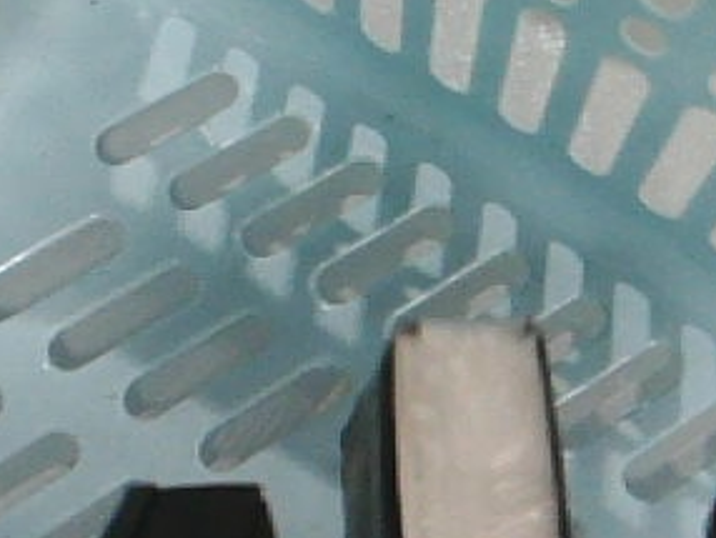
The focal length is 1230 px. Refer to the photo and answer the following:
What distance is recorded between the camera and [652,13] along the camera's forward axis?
217 millimetres

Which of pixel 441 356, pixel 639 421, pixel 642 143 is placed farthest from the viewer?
pixel 639 421

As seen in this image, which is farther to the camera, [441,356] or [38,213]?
[38,213]

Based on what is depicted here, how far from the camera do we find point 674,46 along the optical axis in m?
0.222

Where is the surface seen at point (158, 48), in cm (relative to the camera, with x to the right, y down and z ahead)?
(-5.1, -5.7, 32.3)

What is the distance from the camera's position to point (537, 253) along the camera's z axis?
30.5cm

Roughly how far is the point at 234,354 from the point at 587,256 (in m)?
0.090

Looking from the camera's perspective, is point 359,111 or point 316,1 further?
point 359,111

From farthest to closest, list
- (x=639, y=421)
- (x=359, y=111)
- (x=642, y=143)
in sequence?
(x=359, y=111), (x=639, y=421), (x=642, y=143)

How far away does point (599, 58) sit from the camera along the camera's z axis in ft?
0.792

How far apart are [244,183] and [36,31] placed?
0.209ft

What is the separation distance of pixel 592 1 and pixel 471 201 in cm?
9.1

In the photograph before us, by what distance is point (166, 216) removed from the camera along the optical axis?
31.2 cm

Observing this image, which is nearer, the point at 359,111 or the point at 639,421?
the point at 639,421

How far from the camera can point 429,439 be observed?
0.117 metres

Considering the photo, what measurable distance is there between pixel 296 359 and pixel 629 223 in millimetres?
87

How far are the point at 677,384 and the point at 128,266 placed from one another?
137 mm

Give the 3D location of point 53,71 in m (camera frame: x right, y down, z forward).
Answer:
(-0.077, -0.050, 0.321)

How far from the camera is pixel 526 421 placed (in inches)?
4.64

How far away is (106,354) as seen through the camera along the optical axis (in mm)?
303

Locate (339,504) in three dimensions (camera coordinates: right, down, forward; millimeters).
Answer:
(-4, 55, 292)

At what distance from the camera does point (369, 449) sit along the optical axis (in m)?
0.130

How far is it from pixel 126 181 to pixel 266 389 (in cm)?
6.4
